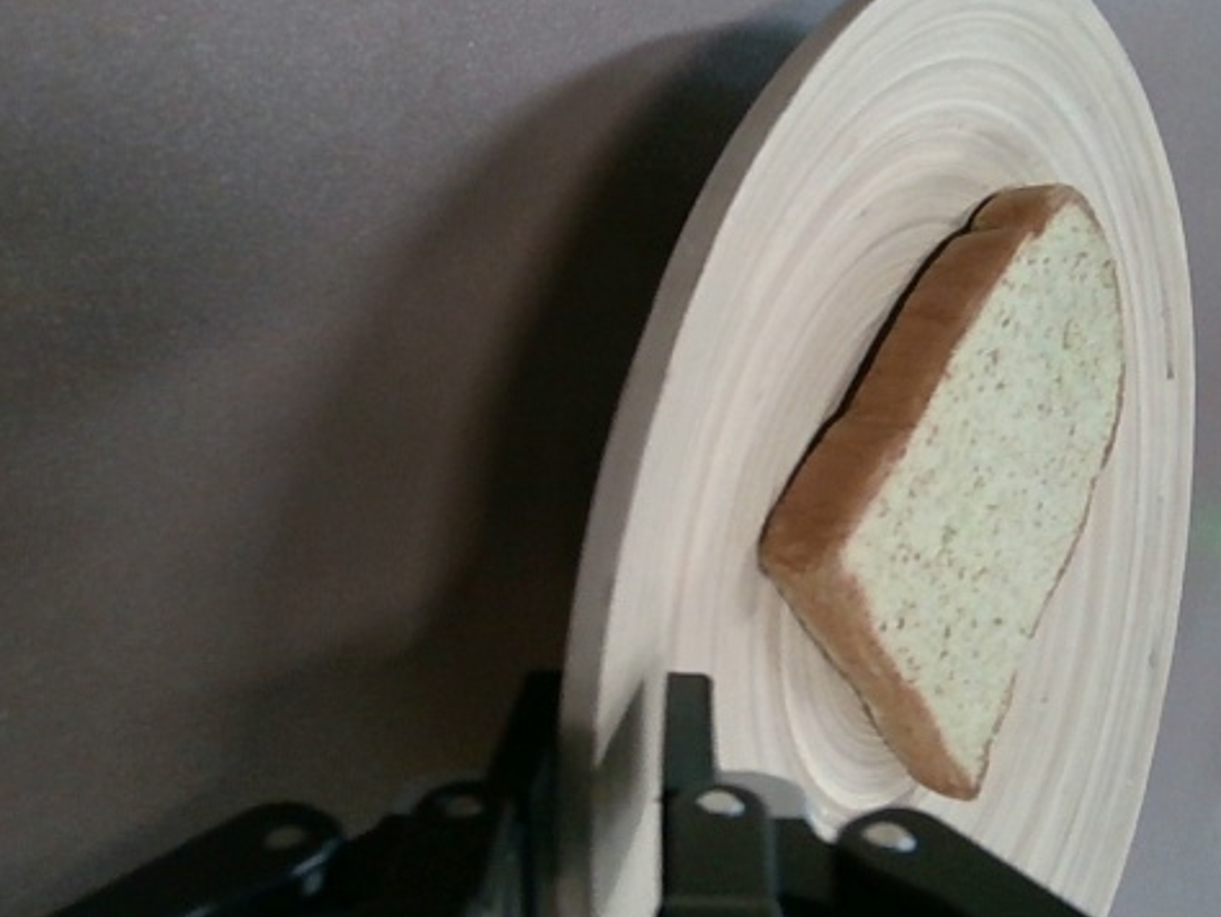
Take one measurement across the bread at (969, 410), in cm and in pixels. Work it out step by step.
Real size: about 13.3 cm
Edge pixels: (858, 693), (1057, 187)
Size in the image = sqrt((1057 - 858)^2 + (693 - 187)^2) = 544 px
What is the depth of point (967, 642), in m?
0.243
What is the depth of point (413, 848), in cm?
10.8
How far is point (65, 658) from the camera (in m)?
0.127
